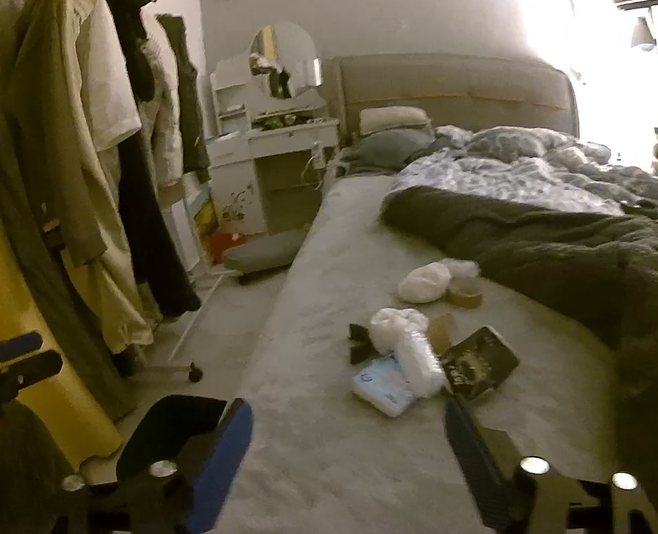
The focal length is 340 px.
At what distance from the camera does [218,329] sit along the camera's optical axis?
1257 mm

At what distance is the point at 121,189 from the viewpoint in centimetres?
71.1

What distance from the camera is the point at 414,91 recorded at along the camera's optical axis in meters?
1.67

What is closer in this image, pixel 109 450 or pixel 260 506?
pixel 260 506

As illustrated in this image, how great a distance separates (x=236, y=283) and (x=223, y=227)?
497 mm

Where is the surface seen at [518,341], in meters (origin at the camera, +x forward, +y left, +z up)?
(0.335, -0.217, -0.080)

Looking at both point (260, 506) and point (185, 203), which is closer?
point (260, 506)

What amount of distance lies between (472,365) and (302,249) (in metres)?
0.50

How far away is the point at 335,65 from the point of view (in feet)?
5.61

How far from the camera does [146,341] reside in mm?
744

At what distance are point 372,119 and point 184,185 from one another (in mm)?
930

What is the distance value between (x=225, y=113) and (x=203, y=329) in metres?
1.37

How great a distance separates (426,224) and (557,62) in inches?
82.55

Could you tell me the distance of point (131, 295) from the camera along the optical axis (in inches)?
28.97

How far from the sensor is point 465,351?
28.8 cm

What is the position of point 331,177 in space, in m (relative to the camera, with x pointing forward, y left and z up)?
(1.506, -0.008, 0.410)

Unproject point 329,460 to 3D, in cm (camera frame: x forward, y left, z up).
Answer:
(24.1, 0.1, -15.6)

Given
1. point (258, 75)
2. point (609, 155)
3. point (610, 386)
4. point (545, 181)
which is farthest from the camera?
point (258, 75)

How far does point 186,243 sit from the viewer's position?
5.213 ft

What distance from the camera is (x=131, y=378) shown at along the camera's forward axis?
1.02 m

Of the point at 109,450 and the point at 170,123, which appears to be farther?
the point at 170,123

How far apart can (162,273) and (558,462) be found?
2.855ft

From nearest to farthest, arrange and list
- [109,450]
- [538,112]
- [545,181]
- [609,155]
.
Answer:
[109,450], [545,181], [609,155], [538,112]
